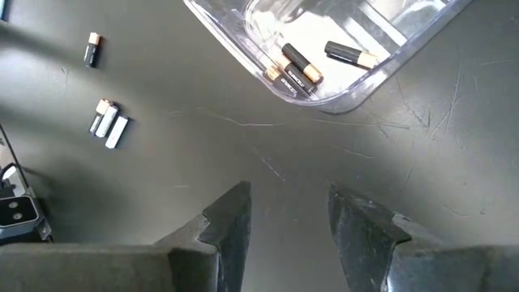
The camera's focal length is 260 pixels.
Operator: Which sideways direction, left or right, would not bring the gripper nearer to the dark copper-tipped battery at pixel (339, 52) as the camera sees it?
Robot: left
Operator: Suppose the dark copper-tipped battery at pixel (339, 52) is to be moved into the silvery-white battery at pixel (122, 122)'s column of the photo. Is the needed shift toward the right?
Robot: no
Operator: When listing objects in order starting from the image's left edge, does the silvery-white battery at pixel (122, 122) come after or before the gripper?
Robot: before
